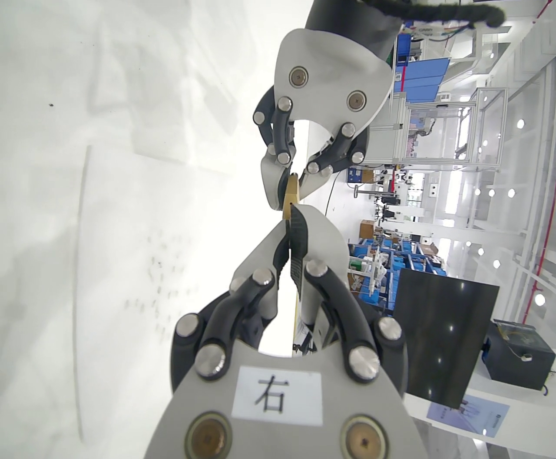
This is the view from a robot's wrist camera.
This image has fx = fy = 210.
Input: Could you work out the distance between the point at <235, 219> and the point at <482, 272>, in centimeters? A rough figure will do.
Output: Looks like 689 centimeters.
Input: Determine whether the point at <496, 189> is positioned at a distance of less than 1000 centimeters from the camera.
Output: Yes
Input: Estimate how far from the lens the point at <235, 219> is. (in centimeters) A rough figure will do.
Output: 33 centimeters.
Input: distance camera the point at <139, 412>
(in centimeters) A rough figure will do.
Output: The depth is 22 centimeters.
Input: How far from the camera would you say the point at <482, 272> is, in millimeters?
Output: The depth is 4849 millimeters.
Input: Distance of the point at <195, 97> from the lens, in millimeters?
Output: 242 millimeters, roughly.
